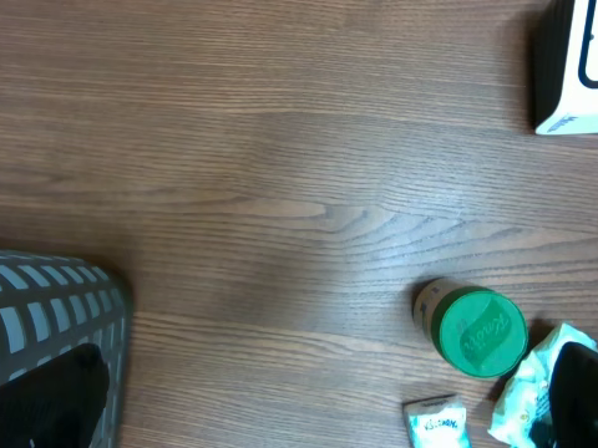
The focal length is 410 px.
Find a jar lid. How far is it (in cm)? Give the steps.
Position in the image: (484, 324)
Edge pixels: (459, 369), (506, 299)
Span in pixels = sqrt((506 - 459)^2 + (369 - 299)^2) = 84 px
Real span ≈ 6.2 cm
Distance = focal length * real span / span in pixels = 410 * 6.2 / 84 = 30.3 cm
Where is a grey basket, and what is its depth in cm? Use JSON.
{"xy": [5, 306], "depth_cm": 20.1}
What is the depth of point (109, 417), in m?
0.356
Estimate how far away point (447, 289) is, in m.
0.338
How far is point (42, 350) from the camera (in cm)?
22.2
